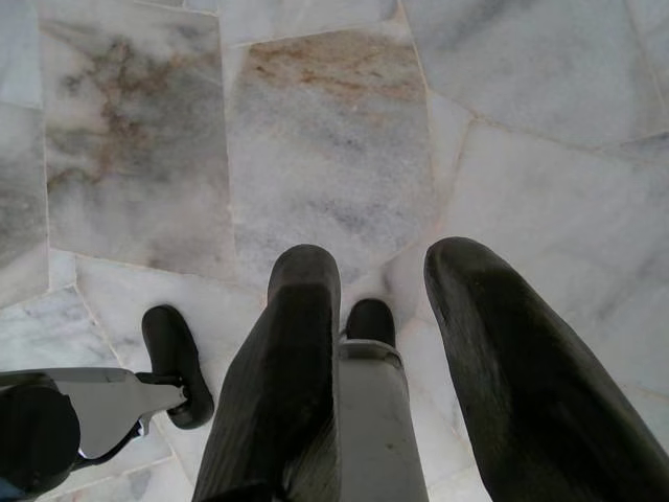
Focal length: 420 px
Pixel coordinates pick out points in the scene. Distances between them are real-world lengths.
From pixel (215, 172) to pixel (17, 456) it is 459mm.
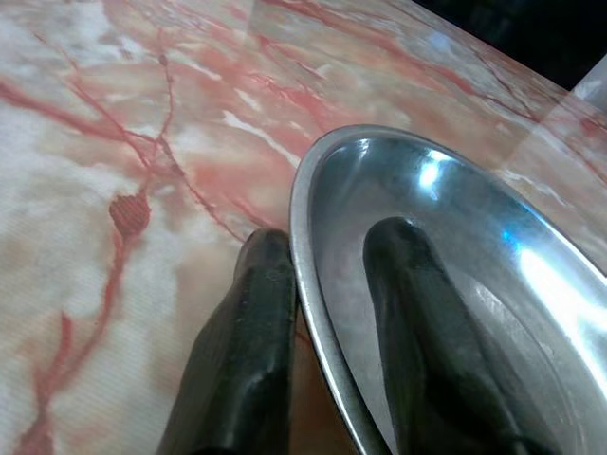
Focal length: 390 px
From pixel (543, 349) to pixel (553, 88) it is 671mm.
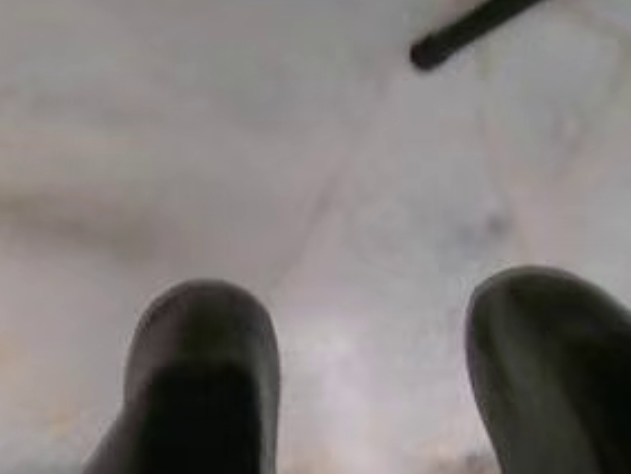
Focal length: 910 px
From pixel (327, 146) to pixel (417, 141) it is 66mm.
